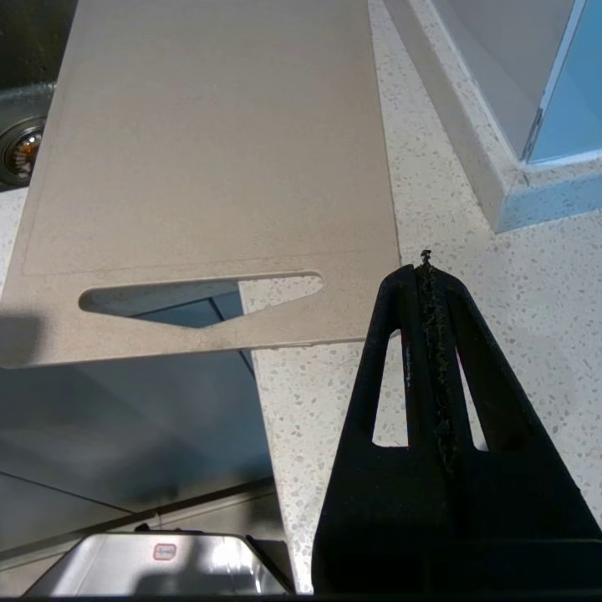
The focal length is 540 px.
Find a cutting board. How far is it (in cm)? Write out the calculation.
Position in the image: (213, 176)
Opposite edges: (31, 185), (385, 158)
Apparent span = √((385 − 31)² + (185 − 158)²) = 355 px
Real span ≈ 24.5 cm
Distance = focal length × real span / apparent span = 540 × 24.5 / 355 = 37.3 cm
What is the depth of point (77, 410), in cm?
48.3
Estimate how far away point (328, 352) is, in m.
0.317
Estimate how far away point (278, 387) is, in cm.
30.8
